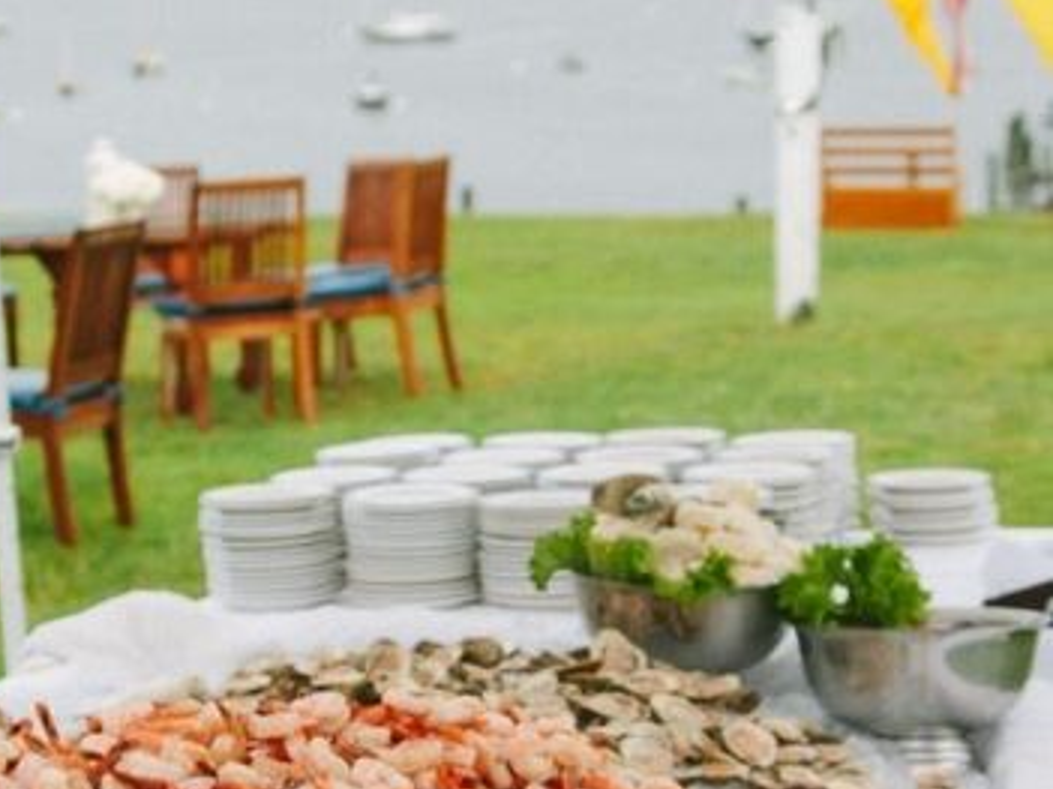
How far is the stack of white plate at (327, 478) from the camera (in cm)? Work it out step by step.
Endpoints: (271, 478), (398, 478)
True size ≈ 18.8 cm
Size in the image = 398 − 271 = 127 px
Focal length ≈ 2620 px
Distance = focal length × true size ÷ size in the image = 2620 × 18.8 ÷ 127 = 387.8 cm
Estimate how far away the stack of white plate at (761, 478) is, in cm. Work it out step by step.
Endpoints: (684, 470), (822, 536)
True size ≈ 21.3 cm
Size in the image = √((822 − 684)² + (536 − 470)²) = 153 px
Distance = focal length × true size ÷ size in the image = 2620 × 21.3 ÷ 153 = 364.7 cm
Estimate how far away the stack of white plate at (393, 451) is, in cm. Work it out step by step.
Endpoints: (315, 456), (468, 449)
True size ≈ 24.3 cm
Size in the image = √((468 − 315)² + (456 − 449)²) = 153 px
Distance = focal length × true size ÷ size in the image = 2620 × 24.3 ÷ 153 = 416.1 cm
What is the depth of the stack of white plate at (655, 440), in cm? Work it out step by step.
Endpoints: (600, 441), (725, 441)
True size ≈ 19.8 cm
Size in the image = 725 − 600 = 125 px
Distance = focal length × true size ÷ size in the image = 2620 × 19.8 ÷ 125 = 415.0 cm
